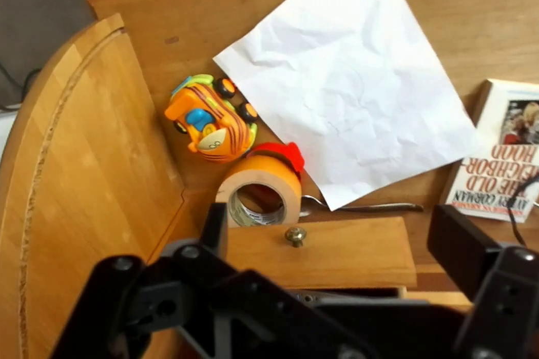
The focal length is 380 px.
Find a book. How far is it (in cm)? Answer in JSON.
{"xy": [509, 148], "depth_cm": 46.1}
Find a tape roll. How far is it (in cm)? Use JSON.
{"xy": [263, 176], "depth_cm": 49.7}
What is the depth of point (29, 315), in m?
0.311
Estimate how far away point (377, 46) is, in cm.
42.5
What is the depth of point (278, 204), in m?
0.555
